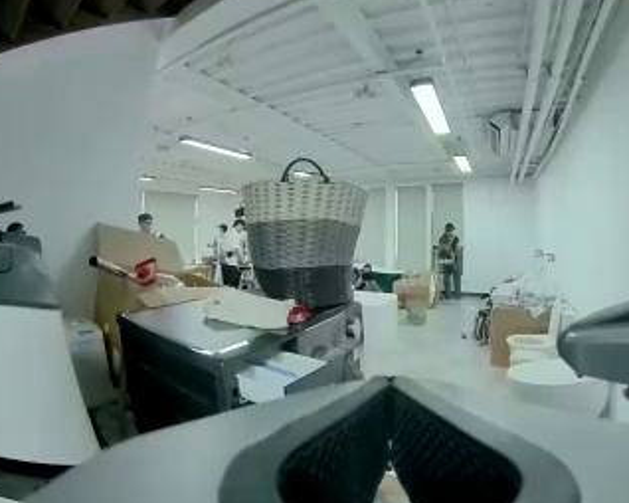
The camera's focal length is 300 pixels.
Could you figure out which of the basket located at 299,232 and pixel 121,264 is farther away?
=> pixel 121,264
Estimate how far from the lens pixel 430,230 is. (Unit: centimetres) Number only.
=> 439.2
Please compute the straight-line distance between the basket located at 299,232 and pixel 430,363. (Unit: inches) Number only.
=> 102.2
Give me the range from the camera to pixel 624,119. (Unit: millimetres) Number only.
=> 1053
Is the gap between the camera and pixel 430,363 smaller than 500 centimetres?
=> yes
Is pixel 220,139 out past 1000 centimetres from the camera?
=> no
